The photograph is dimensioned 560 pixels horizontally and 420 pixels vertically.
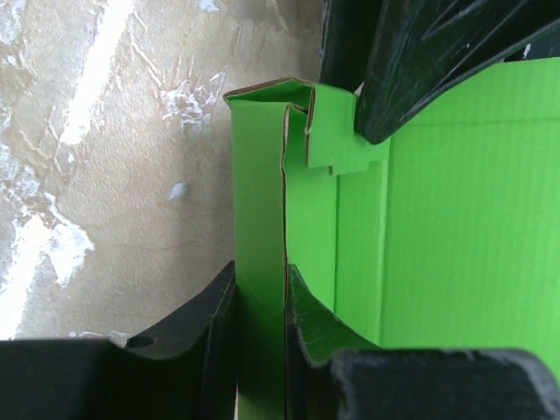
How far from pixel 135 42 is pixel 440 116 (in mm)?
125

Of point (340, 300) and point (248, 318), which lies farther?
point (340, 300)

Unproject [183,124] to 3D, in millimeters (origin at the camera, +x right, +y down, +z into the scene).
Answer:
(-39, -35, 145)

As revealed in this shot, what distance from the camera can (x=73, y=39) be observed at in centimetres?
12.8

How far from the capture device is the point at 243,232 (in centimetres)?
10.8

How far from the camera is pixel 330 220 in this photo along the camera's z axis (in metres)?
0.172

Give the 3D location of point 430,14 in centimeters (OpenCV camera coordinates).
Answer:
(4.0, -5.2, 9.3)

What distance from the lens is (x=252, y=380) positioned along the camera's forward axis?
4.45 inches

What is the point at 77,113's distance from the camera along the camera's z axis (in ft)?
0.432

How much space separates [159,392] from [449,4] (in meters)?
0.110

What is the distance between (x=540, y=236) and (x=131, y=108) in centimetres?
16.7

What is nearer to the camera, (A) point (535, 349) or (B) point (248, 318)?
(B) point (248, 318)

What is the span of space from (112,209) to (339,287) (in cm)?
11.0

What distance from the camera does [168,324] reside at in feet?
0.272

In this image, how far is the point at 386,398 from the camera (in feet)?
0.098

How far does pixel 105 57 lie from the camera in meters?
0.132

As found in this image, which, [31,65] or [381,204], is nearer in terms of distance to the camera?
[31,65]

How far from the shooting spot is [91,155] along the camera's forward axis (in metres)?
0.136

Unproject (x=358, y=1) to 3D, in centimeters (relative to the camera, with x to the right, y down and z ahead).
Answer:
(2.5, -6.8, 11.5)

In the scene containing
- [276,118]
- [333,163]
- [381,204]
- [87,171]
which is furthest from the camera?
[381,204]

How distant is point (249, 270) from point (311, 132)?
0.044 metres

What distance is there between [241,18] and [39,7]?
0.072 m

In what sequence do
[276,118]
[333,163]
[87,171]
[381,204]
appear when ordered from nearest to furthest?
[276,118], [333,163], [87,171], [381,204]
